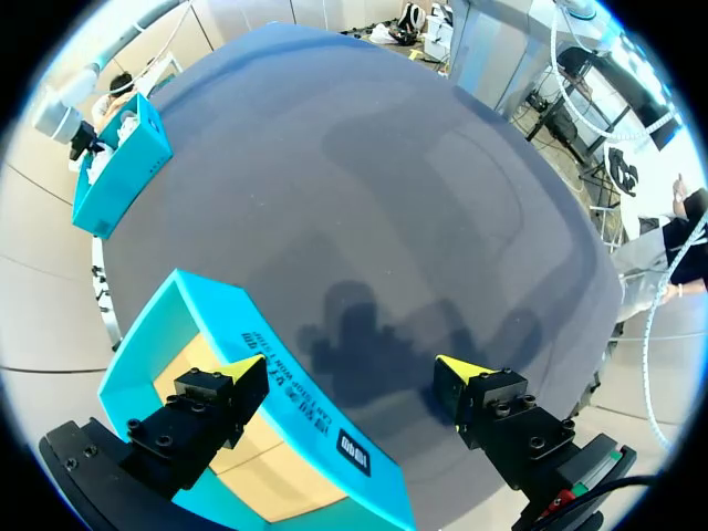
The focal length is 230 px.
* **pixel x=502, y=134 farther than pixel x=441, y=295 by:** 5.7 cm
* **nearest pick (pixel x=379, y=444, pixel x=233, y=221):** pixel x=379, y=444
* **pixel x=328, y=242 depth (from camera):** 32.5 cm
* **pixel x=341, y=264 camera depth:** 31.9 cm
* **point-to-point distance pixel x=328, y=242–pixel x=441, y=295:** 17.5 cm
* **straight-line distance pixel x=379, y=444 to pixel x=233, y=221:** 40.6 cm
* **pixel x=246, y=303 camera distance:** 28.9 cm
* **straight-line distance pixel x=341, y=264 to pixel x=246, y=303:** 14.0 cm
